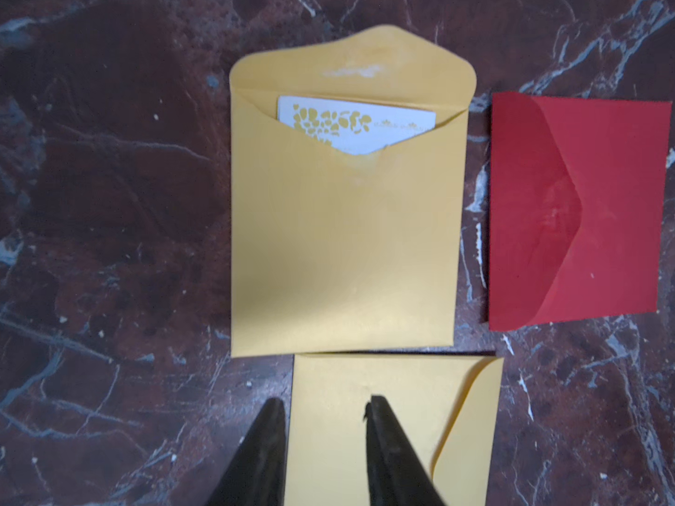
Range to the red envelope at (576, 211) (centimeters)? 16
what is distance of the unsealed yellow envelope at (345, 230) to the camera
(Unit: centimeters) 15
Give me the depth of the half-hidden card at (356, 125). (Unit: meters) 0.14
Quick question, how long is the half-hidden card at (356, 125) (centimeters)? 6
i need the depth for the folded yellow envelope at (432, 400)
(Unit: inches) 6
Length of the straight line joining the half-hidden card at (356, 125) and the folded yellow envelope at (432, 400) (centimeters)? 13
